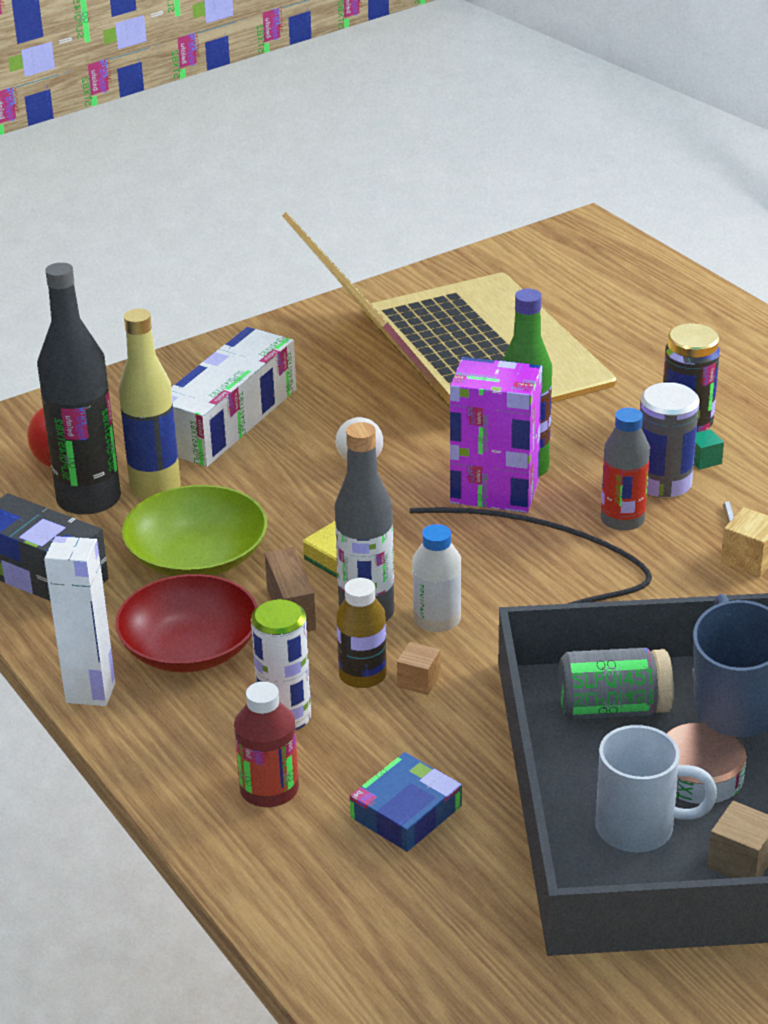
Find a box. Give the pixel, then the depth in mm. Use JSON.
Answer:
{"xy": [405, 801], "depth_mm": 1837}

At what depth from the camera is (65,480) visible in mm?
2257

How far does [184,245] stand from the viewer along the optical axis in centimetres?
450.7

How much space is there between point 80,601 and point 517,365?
0.59 metres

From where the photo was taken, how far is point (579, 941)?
171.0cm

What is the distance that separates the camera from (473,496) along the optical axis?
2270mm

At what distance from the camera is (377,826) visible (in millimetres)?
1837

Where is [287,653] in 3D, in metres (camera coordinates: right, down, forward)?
(-0.093, 0.137, 1.900)

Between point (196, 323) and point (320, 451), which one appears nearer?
point (320, 451)

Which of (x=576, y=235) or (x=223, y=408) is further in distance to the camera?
(x=576, y=235)

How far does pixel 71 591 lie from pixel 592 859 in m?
0.56

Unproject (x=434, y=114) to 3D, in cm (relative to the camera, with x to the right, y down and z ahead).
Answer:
(13.0, -102.6, 507.4)

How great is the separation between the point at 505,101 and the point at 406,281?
8.333 ft

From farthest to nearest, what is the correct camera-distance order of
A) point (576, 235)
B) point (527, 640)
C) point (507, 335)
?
1. point (576, 235)
2. point (507, 335)
3. point (527, 640)

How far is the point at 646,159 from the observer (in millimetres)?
4830

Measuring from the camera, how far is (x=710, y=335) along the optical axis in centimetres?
234.1

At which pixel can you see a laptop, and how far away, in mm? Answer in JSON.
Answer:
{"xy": [468, 330], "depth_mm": 2584}

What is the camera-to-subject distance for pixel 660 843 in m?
1.82

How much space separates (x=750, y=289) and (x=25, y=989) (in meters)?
2.34
